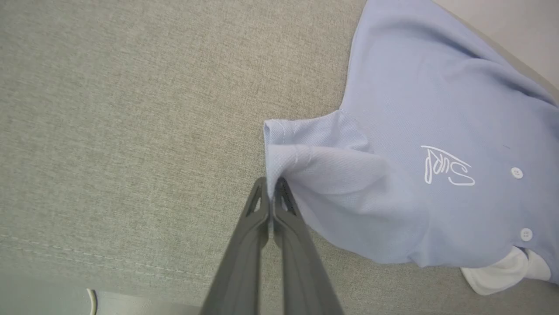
### If I'm looking through this camera, how far away is the spot at pixel (490,235)?
18.1 cm

### What's the depth of the spot at pixel (144,26) in this frame?
15.5 cm

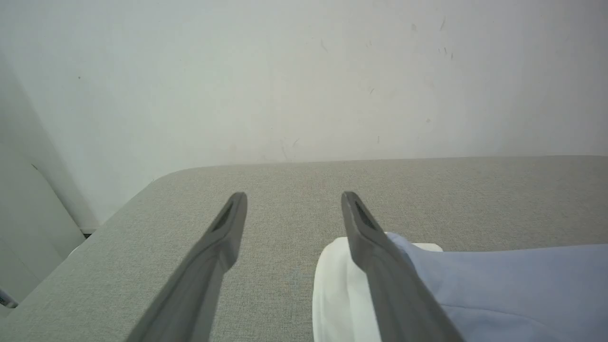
### If I'm looking through this camera, how far away is the pale wall at pixel (304,71)?
56.4 cm

### What's the depth of the spot at pixel (433,87) in this frame?
56.4 cm

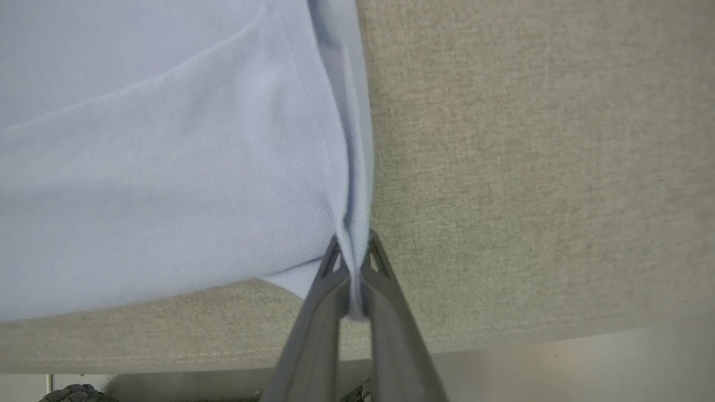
### If I'm looking through this camera, how far away is the hem fabric at pixel (167,167)?
11.0 cm

### What's the depth of the spot at pixel (390,151) in this frame?
10.9 cm

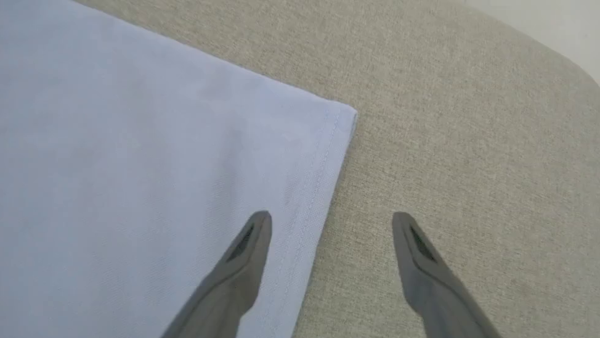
### If I'm looking through this camera, how far away is the spot at pixel (565,172)?
22.5 cm

### What's the depth of the garment at pixel (93,146) in this frame?
16.5 cm

